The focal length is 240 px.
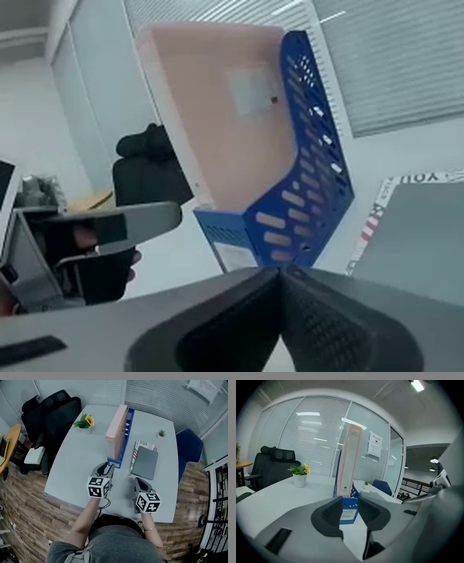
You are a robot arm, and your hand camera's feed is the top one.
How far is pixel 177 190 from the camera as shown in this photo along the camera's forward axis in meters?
1.166

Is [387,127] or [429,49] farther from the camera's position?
[387,127]

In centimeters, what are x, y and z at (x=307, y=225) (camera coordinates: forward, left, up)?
(30.0, -9.3, -5.2)

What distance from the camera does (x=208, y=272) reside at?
390mm

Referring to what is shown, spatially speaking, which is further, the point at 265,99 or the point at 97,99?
the point at 97,99

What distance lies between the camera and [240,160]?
277mm

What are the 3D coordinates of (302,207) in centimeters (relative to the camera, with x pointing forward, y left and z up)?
(29.5, -8.6, -2.8)

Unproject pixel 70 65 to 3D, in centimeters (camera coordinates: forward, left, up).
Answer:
(207.5, 164.3, 110.5)

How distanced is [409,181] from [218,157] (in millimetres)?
277

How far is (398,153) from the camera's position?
49.9cm

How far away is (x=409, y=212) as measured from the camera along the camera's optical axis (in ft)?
0.757

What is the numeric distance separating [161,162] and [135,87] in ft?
2.131

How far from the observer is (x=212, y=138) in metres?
0.257

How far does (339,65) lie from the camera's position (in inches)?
27.28

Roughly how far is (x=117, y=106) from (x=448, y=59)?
197.9 centimetres

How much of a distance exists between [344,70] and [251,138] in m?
0.619

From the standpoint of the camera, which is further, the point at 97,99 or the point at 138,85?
the point at 97,99

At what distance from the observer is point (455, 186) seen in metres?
0.223

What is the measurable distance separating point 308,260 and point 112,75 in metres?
1.878

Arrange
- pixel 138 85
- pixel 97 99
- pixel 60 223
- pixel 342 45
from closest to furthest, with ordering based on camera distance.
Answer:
pixel 60 223
pixel 342 45
pixel 138 85
pixel 97 99

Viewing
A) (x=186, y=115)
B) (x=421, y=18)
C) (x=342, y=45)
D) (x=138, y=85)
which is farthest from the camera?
(x=138, y=85)

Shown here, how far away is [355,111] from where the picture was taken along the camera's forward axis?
728 mm

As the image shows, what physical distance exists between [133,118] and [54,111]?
5.390 ft
